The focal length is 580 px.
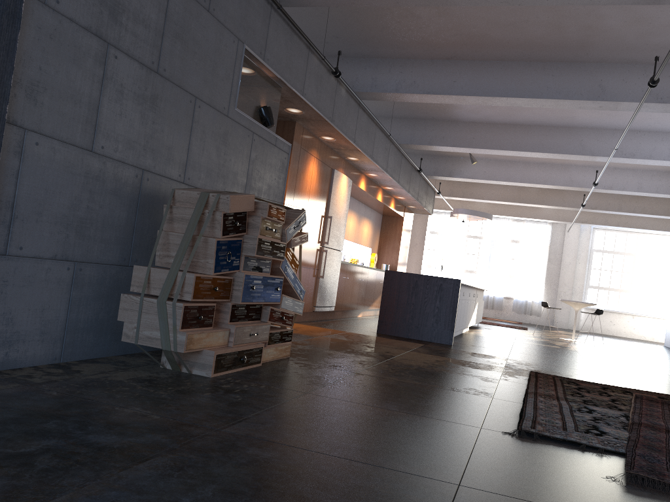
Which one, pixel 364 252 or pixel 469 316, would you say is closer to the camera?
pixel 469 316

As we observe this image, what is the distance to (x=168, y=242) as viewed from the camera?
399cm

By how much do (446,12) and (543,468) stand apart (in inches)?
219

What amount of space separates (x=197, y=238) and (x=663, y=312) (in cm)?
2018

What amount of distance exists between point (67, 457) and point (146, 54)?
2924 mm

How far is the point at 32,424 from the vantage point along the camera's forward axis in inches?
92.7

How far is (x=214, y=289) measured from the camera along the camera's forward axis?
12.9 feet

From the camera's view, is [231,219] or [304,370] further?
[304,370]

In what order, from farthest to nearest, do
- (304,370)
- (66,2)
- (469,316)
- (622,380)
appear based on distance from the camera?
1. (469,316)
2. (622,380)
3. (304,370)
4. (66,2)

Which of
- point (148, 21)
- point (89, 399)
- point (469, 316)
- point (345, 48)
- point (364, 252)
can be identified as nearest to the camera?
point (89, 399)

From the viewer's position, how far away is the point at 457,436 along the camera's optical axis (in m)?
3.11

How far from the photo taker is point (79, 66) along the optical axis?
11.3ft

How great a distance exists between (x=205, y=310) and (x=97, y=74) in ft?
5.34

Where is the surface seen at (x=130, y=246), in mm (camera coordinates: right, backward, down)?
(-1616, -4085, -124)

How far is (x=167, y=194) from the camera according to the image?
174 inches

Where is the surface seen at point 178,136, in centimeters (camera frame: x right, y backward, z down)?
(-139, -446, -98)

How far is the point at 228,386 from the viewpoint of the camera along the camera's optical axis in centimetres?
357

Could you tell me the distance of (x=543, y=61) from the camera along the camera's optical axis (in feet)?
25.3

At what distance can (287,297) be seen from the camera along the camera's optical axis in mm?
4996

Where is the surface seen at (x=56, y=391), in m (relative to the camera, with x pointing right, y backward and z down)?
(-1.52, -2.90, 0.64)

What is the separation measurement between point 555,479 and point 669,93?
20.9 ft

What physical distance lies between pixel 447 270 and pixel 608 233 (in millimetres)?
5913

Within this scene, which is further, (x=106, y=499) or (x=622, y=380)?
(x=622, y=380)
